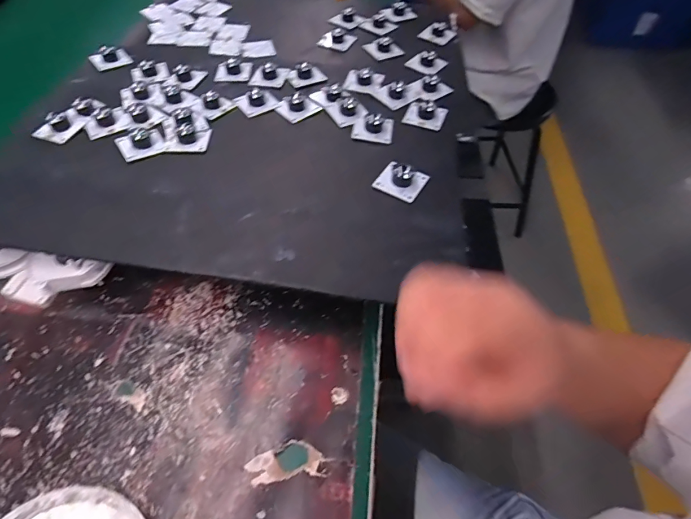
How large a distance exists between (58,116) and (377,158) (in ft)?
1.129

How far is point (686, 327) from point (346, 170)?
116.9cm

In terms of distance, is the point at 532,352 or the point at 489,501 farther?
the point at 489,501

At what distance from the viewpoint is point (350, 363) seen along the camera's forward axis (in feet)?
1.154

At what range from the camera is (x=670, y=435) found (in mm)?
263

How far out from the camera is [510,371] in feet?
0.714

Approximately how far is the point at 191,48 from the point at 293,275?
0.433m

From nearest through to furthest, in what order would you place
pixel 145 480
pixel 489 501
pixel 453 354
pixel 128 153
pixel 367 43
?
pixel 453 354
pixel 145 480
pixel 128 153
pixel 489 501
pixel 367 43

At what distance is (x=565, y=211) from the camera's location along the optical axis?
63.95 inches

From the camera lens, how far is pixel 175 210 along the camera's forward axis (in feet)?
1.215

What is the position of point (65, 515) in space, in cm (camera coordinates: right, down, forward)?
(-18.8, 17.1, 27.8)

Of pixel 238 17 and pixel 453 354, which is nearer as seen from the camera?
pixel 453 354

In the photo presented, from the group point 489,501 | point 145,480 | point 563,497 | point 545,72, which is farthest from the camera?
point 545,72

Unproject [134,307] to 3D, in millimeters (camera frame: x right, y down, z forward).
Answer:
(-191, 43, 370)

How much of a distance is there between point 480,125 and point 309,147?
2.498 ft

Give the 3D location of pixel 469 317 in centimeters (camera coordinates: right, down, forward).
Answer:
(6.1, 2.8, 21.1)

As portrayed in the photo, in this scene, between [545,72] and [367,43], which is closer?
[367,43]

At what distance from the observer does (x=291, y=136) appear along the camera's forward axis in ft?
1.488

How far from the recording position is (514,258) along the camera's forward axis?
148.1cm

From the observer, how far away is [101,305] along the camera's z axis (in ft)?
1.211

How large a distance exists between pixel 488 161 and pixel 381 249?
1.390 meters

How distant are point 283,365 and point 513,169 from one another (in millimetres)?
1330

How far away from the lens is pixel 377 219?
0.383 m
